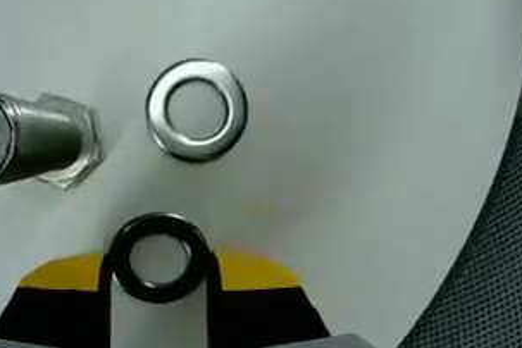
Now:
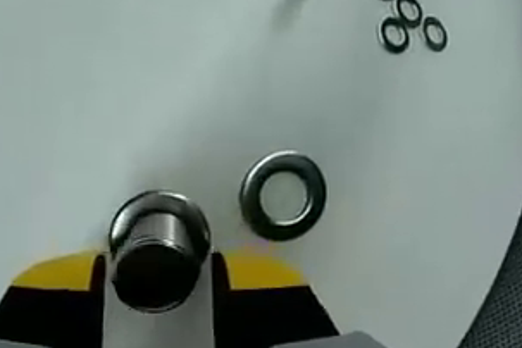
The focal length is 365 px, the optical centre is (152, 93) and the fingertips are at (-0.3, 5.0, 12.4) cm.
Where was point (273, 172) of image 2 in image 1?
[182, 84]
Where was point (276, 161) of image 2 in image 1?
[187, 72]
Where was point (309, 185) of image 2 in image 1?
[227, 101]
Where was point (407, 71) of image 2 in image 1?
out of view
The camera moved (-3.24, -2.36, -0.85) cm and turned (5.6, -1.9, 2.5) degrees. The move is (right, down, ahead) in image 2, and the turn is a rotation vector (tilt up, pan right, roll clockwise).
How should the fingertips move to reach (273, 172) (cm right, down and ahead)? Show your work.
Match in image 1: (182, 84)
Lens distortion: too large to triangulate
Depth ≈ 14.1 cm
Right of the camera ≈ 4.9 cm
Down from the camera ≈ 3.2 cm
Offset = (right, down, depth) − fingertips = (4.9, 3.2, 14.1) − (-0.3, 5.0, 12.4) = (5.2, -1.8, 1.7) cm
Is that point where the fingertips would close? no
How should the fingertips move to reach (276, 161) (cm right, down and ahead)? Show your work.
Match in image 1: (187, 72)
Lens distortion: too large to triangulate
Depth ≈ 14.2 cm
Right of the camera ≈ 5.1 cm
Down from the camera ≈ 2.8 cm
Offset = (right, down, depth) − fingertips = (5.1, 2.8, 14.2) − (-0.3, 5.0, 12.4) = (5.4, -2.2, 1.8) cm
Is that point where the fingertips would close? no
